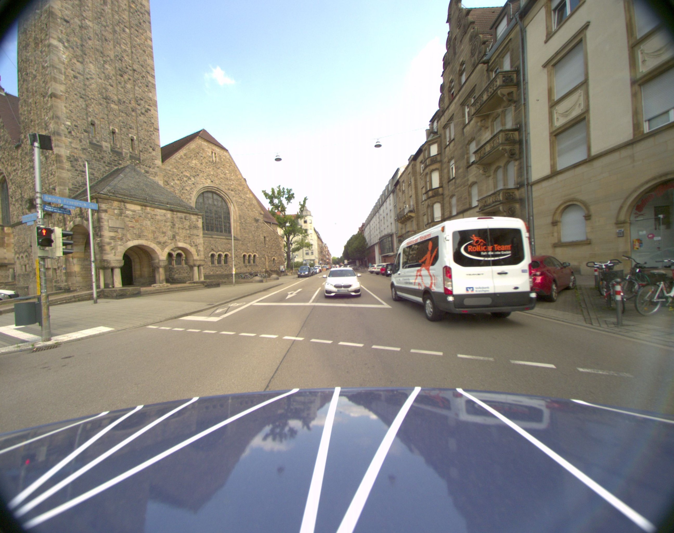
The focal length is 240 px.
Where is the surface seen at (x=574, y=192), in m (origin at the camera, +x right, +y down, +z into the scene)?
(11.47, -3.73, 11.51)

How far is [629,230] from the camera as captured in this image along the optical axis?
9588 millimetres

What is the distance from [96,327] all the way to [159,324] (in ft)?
7.66

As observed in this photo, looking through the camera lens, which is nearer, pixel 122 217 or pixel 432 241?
pixel 432 241

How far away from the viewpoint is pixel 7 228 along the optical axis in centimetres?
2126

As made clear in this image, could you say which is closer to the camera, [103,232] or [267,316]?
[267,316]

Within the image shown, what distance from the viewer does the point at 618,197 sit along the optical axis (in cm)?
970

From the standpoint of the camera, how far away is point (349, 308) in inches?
361

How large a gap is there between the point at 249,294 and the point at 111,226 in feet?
32.9

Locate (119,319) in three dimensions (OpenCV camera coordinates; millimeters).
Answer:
(-8782, 2023, 9480)

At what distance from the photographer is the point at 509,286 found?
14.1 ft

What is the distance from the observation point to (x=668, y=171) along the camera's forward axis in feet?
26.9

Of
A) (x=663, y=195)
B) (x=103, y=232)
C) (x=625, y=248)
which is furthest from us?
(x=103, y=232)

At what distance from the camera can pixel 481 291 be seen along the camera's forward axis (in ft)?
14.2

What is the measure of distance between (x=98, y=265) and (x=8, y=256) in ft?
50.6

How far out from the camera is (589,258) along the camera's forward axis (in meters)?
10.9

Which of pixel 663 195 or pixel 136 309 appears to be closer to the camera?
pixel 663 195

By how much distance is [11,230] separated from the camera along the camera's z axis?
21.5 metres

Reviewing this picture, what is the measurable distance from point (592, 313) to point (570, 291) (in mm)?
3541

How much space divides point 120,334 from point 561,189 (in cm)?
1996

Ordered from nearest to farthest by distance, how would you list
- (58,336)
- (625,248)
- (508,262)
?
(508,262) < (58,336) < (625,248)

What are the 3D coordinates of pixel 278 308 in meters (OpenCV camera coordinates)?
(-2.57, 1.70, 10.18)

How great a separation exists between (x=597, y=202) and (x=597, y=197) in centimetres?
20
